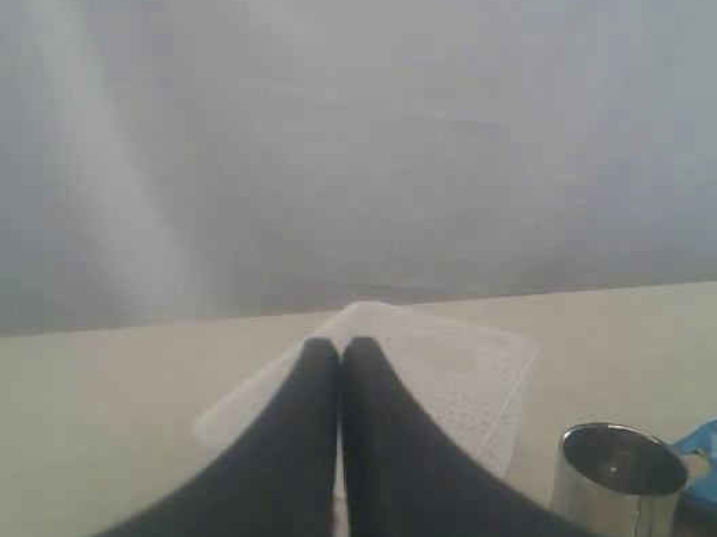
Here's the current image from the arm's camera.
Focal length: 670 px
Which has the lower depth value, the surface at (346,147) or the surface at (693,147)?
1: the surface at (346,147)
2: the surface at (693,147)
-> 1: the surface at (346,147)
How far off is the surface at (693,147) from the surface at (569,38)?
1: 0.189 metres
2: 0.302 metres
-> 2: 0.302 metres
How far from the surface at (346,147) is the surface at (531,217)?
1: 0.206 metres
2: 0.546 metres
3: 0.336 metres
-> 3: 0.336 metres
depth of the surface at (482,163)
1: 1.029 metres
2: 2.054 metres
3: 0.515 metres
4: 4.103 metres
-> 1: 1.029 metres
Quick one: depth of the surface at (530,19)?
1: 0.960 metres
2: 0.234 metres
3: 1.947 metres
4: 0.474 metres
-> 1: 0.960 metres
Please verify whether the lens is less than 0.46 metres from the surface at (569,38).
1: Yes
2: No
-> 2: No
How far is the surface at (152,262) away from the surface at (530,19)?
1: 0.645 metres
2: 0.384 metres
3: 1.085 metres
4: 0.228 metres
-> 1: 0.645 metres
Now determine: the surface at (531,217) or the surface at (152,262), which is farther from the camera?
1: the surface at (531,217)
2: the surface at (152,262)
-> 1: the surface at (531,217)
